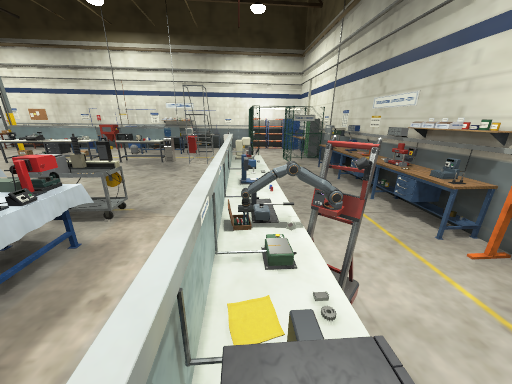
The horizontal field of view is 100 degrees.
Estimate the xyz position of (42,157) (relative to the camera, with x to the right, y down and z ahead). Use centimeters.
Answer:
(-254.7, -41.2, 255.0)

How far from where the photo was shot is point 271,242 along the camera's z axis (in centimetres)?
141.6

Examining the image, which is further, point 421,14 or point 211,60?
point 211,60

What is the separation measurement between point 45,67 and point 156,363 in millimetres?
17116

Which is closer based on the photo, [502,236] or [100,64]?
[502,236]

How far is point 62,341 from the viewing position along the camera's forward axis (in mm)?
1732

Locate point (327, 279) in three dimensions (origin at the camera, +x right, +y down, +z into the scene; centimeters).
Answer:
(41.0, 50.2, 122.6)

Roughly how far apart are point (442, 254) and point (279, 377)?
11.775ft

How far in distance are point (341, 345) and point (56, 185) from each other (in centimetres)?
362.8

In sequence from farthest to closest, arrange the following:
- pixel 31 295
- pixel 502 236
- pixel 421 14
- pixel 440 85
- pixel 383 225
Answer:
pixel 421 14
pixel 440 85
pixel 383 225
pixel 502 236
pixel 31 295

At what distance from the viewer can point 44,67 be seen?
1144.1 centimetres

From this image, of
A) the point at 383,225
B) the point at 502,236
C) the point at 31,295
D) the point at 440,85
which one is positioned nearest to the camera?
the point at 31,295

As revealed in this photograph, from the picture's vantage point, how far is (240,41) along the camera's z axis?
11732mm

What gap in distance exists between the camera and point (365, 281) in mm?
2426

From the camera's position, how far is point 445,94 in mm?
3885

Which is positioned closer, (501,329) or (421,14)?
(501,329)

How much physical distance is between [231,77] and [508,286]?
1317.1cm

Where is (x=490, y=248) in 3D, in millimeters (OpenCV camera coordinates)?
(3102, 747, 2828)

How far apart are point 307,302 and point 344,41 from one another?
28.864 feet

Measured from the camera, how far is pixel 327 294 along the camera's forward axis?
1093 millimetres

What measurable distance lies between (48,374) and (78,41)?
15461 mm

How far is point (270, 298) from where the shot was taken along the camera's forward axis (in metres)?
1.090

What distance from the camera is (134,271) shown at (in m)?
2.534
